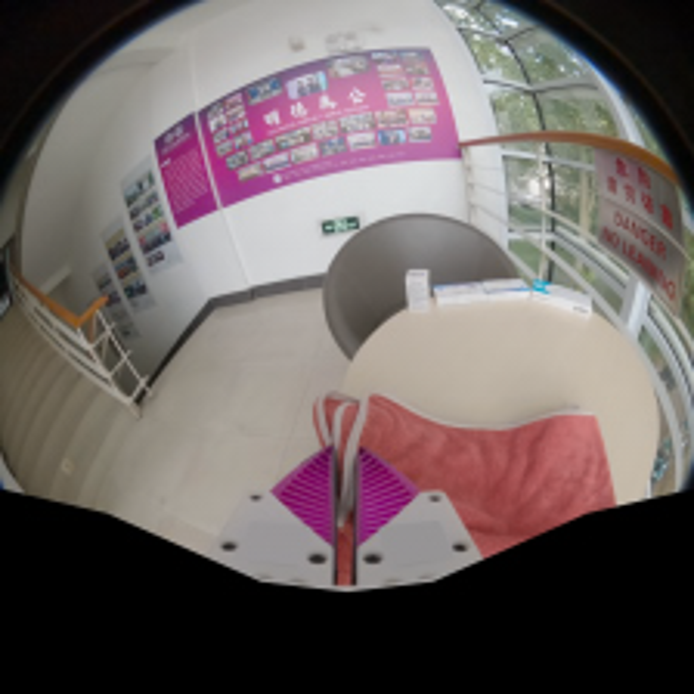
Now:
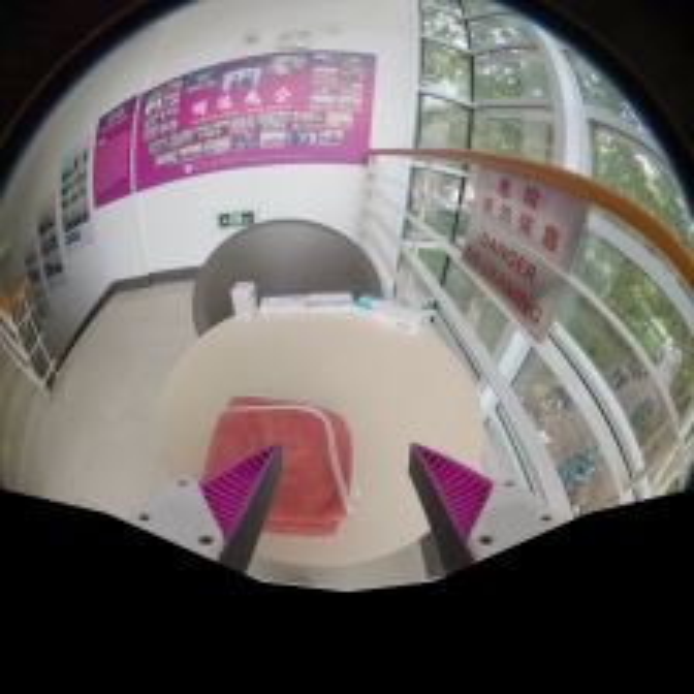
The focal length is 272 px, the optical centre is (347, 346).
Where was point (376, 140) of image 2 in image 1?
[463, 132]
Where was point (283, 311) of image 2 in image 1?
[462, 300]
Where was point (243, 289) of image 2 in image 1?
[418, 276]
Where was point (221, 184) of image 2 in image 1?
[318, 191]
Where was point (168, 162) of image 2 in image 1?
[254, 175]
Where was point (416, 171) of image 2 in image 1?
[507, 161]
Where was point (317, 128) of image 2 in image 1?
[403, 126]
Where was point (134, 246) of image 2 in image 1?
[231, 261]
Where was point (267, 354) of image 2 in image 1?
[467, 347]
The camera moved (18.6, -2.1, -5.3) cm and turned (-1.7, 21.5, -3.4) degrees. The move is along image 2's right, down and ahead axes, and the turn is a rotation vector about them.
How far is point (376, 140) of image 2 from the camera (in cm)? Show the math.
In image 1: (463, 132)
Lens distortion: too large to triangulate
Depth ~ 176.1 cm
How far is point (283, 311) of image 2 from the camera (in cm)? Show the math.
In image 1: (462, 300)
Lens distortion: too large to triangulate
Depth ~ 62.5 cm
